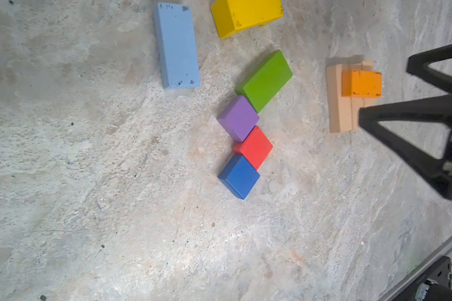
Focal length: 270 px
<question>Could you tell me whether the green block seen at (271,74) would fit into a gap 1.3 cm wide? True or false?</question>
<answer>False.</answer>
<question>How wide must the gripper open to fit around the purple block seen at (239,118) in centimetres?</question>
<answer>Approximately 3.1 cm.</answer>
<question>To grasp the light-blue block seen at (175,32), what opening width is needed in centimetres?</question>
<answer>Approximately 3.1 cm.</answer>
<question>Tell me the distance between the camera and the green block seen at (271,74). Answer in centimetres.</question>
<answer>Approximately 26.9 cm.</answer>
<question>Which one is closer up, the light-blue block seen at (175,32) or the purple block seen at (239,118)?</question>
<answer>The light-blue block.</answer>
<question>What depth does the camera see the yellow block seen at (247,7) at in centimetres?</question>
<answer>Approximately 23.4 cm.</answer>
